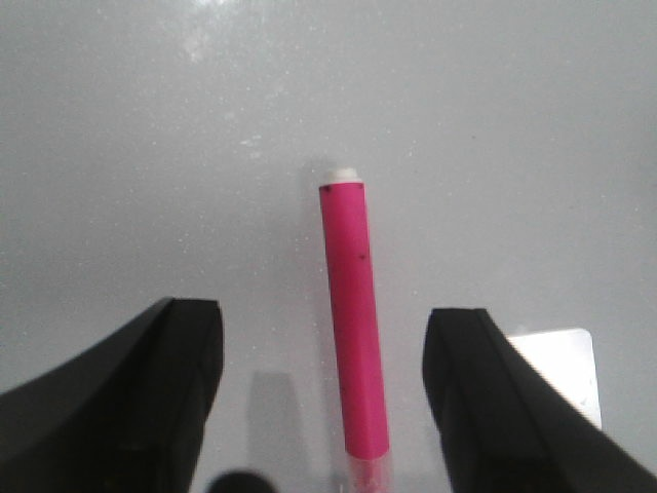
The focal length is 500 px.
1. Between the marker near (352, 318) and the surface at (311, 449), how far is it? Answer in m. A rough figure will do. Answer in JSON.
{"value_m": 0.05}
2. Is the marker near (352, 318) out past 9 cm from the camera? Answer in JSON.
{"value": true}
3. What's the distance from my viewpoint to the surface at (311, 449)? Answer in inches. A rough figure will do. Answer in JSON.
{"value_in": 7}
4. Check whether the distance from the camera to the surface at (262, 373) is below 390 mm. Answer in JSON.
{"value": true}
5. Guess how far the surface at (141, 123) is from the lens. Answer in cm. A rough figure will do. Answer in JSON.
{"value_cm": 18}
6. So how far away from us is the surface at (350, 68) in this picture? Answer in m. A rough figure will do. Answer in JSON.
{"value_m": 0.18}
